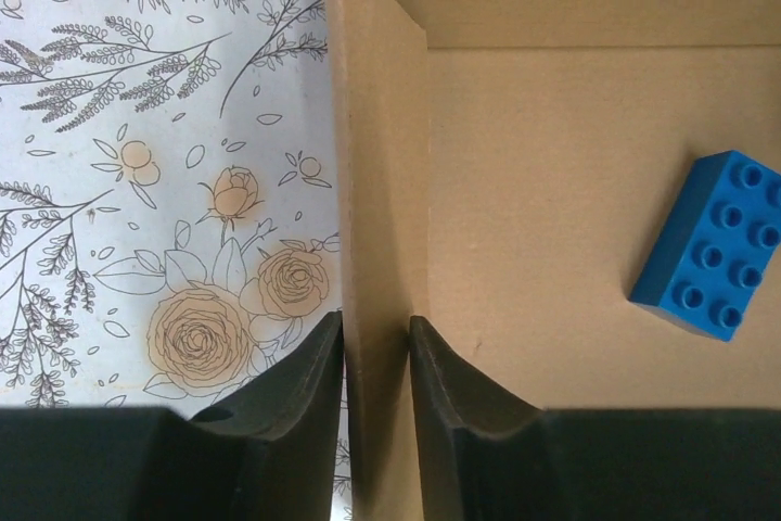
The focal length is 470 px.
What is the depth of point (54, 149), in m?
0.169
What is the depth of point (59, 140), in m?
0.169
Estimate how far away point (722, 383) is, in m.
0.190
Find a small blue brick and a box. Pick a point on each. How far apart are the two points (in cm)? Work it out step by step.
Small blue brick: pixel (720, 236), depth ≈ 17.0 cm
Box: pixel (532, 111), depth ≈ 18.1 cm
Difference in the image plane ≈ 8.3 cm
Depth difference = 18.1 - 17.0 = 1.1 cm
Distance = √(difference in the image plane² + depth difference²) = √(8.3² + 1.1²) = 8.4 cm
